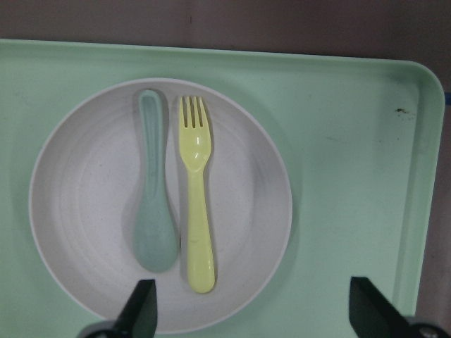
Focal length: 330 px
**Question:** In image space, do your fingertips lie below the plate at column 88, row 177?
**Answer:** yes

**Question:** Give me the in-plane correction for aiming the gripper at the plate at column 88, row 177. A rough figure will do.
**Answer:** 126 mm to the left; 41 mm up

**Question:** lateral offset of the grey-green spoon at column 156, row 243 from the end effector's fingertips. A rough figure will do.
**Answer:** 72 mm to the left

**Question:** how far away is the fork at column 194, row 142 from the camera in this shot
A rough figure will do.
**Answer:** 255 mm

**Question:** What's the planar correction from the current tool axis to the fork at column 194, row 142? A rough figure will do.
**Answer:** 38 mm to the left; 70 mm up

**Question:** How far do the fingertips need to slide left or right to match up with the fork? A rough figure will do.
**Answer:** 38 mm to the left

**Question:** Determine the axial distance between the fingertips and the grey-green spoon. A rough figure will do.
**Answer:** 113 mm

